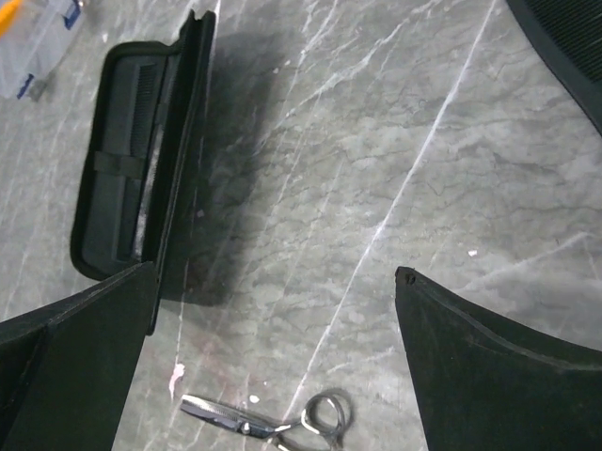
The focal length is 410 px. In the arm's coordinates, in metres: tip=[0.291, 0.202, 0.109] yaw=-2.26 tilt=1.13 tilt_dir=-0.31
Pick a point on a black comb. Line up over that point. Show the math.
Black comb: at (595, 44)
Going straight down, the gripper lands at: (388, 275)
Gap right in the image ≈ 0.100 m
Gap up in the image ≈ 0.100 m
Image right, in the arm's axes = (cos(yaw), sin(yaw)) = (cos(-2.26), sin(-2.26)) = (-0.636, -0.772)
Image up, in the arm's axes = (-sin(yaw), cos(yaw)) = (0.772, -0.636)
Move = gap right * image right + gap up * image up = 0.100 * (-0.636, -0.772) + 0.100 * (0.772, -0.636) = (0.014, -0.141) m
Goal = tip + move = (0.291, 0.202) + (0.014, -0.141) = (0.305, 0.061) m
Length of the move = sqrt(0.014^2 + (-0.141)^2) = 0.142 m
Lined up before moving (within 0.02 m)? 0.142 >= 0.02, so no
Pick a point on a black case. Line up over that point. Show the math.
Black case: at (147, 131)
Going straight down, the gripper lands at: (388, 275)
Gap right in the image ≈ -0.214 m
Gap up in the image ≈ 0.127 m
Image right, in the arm's axes = (cos(yaw), sin(yaw)) = (cos(-2.26), sin(-2.26)) = (-0.636, -0.772)
Image up, in the arm's axes = (-sin(yaw), cos(yaw)) = (0.772, -0.636)
Move = gap right * image right + gap up * image up = -0.214 * (-0.636, -0.772) + 0.127 * (0.772, -0.636) = (0.234, 0.084) m
Goal = tip + move = (0.291, 0.202) + (0.234, 0.084) = (0.525, 0.286) m
Length of the move = sqrt(0.234^2 + 0.084^2) = 0.249 m
Lined up before moving (within 0.02 m)? 0.249 >= 0.02, so no
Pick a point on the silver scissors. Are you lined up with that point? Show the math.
Silver scissors: at (221, 415)
Going straight down, the gripper lands at: (388, 275)
Gap right in the image ≈ -0.131 m
Gap up in the image ≈ -0.100 m
Image right, in the arm's axes = (cos(yaw), sin(yaw)) = (cos(-2.26), sin(-2.26)) = (-0.636, -0.772)
Image up, in the arm's axes = (-sin(yaw), cos(yaw)) = (0.772, -0.636)
Move = gap right * image right + gap up * image up = -0.131 * (-0.636, -0.772) + (-0.100) * (0.772, -0.636) = (0.006, 0.165) m
Goal = tip + move = (0.291, 0.202) + (0.006, 0.165) = (0.297, 0.367) m
Length of the move = sqrt(0.006^2 + 0.165^2) = 0.165 m
Lined up (within 0.02 m)? 0.165 >= 0.02, so no
